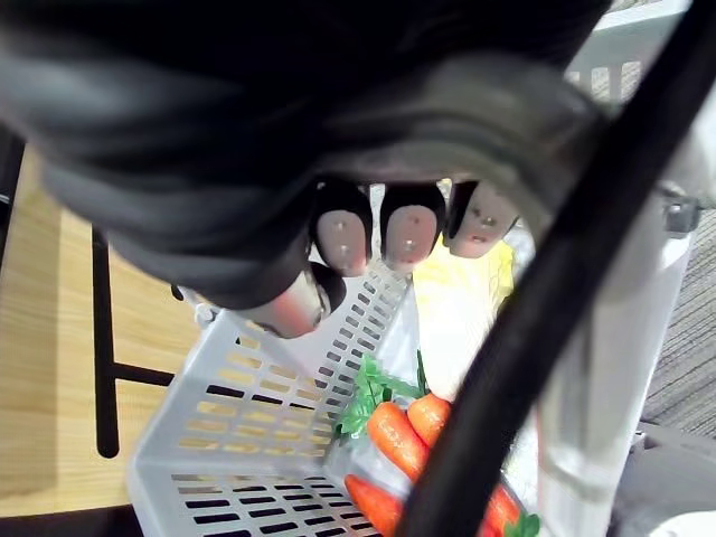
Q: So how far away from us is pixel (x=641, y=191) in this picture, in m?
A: About 0.058 m
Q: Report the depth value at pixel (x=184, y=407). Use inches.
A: About 9.2 in
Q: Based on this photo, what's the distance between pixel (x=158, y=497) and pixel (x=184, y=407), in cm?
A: About 5.4 cm
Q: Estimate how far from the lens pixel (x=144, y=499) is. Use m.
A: About 0.207 m
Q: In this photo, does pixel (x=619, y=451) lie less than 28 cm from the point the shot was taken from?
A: Yes
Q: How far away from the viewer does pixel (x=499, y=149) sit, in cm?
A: About 6.5 cm
